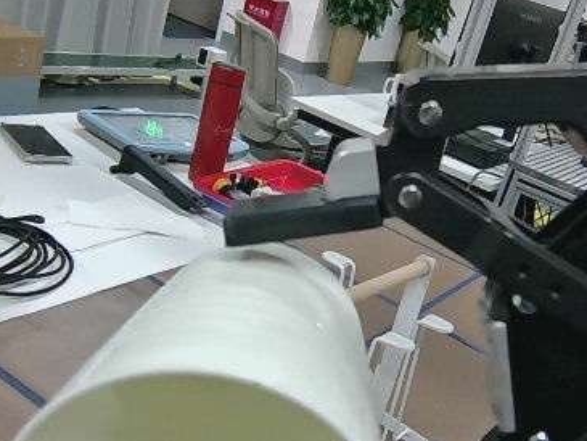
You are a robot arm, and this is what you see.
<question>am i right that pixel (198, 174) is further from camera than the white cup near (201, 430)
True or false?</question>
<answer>True.</answer>
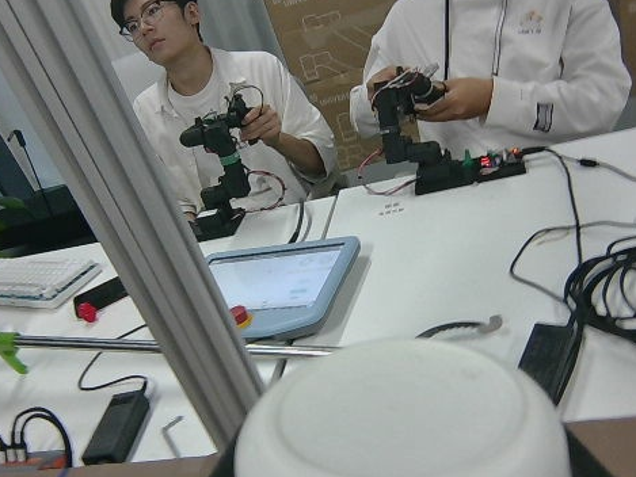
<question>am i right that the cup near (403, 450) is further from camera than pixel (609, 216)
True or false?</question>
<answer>False.</answer>
